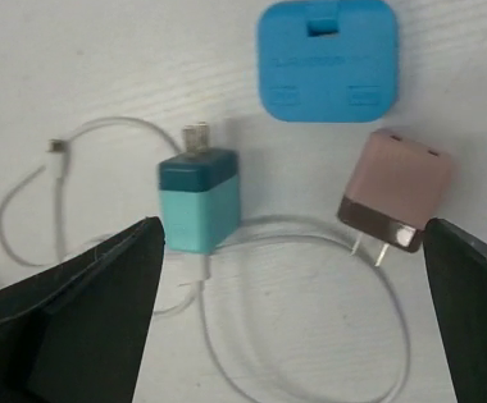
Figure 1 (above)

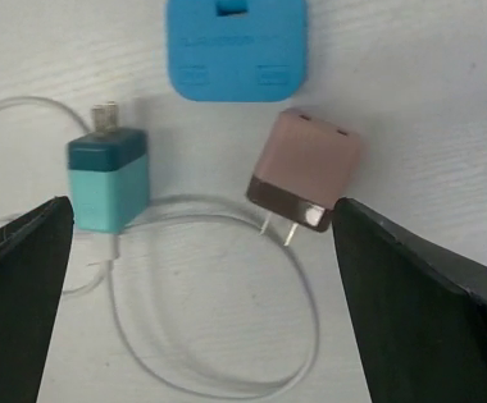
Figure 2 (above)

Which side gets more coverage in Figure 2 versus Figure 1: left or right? right
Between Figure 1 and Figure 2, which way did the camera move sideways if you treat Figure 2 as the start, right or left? left
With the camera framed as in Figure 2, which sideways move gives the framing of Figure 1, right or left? left
